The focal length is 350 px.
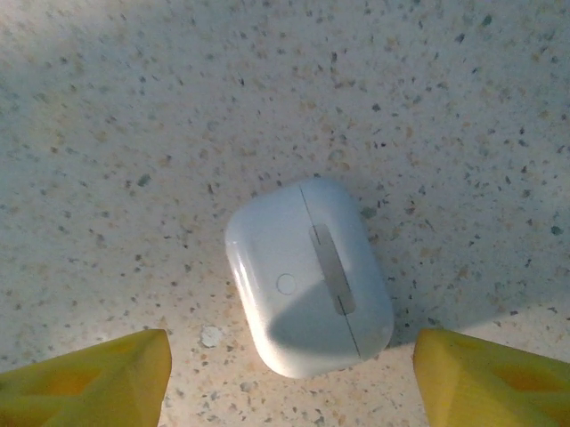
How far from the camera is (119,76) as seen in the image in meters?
0.141

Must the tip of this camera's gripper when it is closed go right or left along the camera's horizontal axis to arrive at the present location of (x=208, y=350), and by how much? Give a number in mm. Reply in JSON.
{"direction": "left", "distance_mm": 29}

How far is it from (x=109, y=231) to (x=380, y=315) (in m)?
0.103

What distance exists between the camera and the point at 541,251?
0.117 meters

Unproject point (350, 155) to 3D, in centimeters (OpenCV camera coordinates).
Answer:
(2.3, -2.3, 12.7)

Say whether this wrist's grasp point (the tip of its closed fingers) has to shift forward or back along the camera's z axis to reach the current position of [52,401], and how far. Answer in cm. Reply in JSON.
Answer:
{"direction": "back", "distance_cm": 3.4}

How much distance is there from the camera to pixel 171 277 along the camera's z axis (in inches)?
5.06

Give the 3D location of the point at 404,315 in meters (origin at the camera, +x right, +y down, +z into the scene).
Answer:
(0.040, 0.034, 0.119)

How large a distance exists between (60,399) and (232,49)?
4.96 inches

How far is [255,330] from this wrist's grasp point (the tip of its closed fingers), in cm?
1.7

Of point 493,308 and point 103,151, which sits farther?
point 103,151

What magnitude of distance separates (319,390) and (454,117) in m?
0.108

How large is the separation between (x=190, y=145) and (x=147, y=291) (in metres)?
0.057

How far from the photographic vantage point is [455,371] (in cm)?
7.2

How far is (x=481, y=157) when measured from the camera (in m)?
0.122

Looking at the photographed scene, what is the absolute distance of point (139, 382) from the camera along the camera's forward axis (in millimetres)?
76

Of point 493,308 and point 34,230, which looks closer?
point 493,308

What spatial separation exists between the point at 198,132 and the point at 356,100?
6.1 cm

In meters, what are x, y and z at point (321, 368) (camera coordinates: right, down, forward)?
(0.010, 0.045, 0.102)

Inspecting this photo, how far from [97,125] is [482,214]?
0.490 ft

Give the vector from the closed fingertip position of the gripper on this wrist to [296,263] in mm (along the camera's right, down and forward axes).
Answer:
(2, -21, 11)

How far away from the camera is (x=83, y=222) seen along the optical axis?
0.135 metres

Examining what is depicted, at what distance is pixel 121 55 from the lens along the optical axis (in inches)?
5.57

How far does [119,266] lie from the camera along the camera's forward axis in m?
0.131
